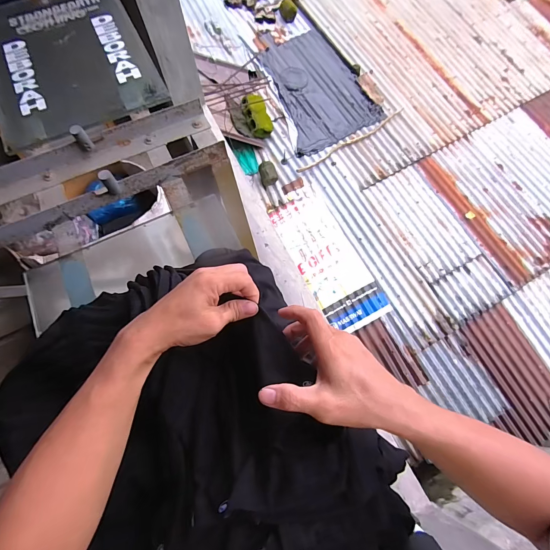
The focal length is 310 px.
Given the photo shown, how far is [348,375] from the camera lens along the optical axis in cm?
28.2

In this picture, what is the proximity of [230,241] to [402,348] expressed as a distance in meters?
2.383

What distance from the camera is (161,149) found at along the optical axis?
77.7 centimetres

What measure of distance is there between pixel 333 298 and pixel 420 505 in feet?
5.968

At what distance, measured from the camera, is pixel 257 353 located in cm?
33.2

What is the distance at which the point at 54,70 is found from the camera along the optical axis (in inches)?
35.30

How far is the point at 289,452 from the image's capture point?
32.5 cm

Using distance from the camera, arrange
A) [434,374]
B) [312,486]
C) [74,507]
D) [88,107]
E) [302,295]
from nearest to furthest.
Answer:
[74,507] → [312,486] → [88,107] → [302,295] → [434,374]

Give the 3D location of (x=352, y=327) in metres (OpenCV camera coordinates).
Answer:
(0.667, 0.455, 2.633)

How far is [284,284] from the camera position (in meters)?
1.300

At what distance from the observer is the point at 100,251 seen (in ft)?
4.149

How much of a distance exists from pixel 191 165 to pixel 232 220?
0.597 feet

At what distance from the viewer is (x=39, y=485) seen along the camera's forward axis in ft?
0.836

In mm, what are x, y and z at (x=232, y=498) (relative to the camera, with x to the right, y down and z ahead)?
(-41, 220, 296)

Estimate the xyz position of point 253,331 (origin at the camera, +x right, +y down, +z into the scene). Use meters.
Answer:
(-0.022, 0.063, 0.341)

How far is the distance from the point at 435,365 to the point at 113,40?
2801 millimetres

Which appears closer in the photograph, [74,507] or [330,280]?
[74,507]

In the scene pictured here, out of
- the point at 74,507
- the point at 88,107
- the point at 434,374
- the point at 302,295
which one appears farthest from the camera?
the point at 434,374

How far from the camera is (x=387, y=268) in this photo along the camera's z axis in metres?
2.788

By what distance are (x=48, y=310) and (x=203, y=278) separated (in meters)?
0.480

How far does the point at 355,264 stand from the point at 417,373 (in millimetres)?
1052

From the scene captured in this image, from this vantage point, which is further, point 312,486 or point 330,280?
point 330,280
